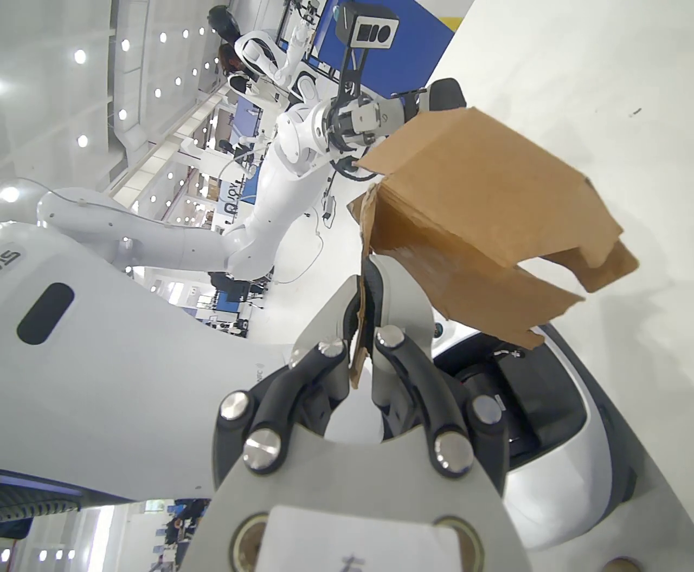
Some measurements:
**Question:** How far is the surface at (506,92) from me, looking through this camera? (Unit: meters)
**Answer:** 0.401

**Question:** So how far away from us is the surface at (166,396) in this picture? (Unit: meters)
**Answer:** 0.271

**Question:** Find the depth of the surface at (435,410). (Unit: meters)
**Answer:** 0.065

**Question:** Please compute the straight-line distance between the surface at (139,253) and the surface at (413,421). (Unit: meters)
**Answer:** 0.537

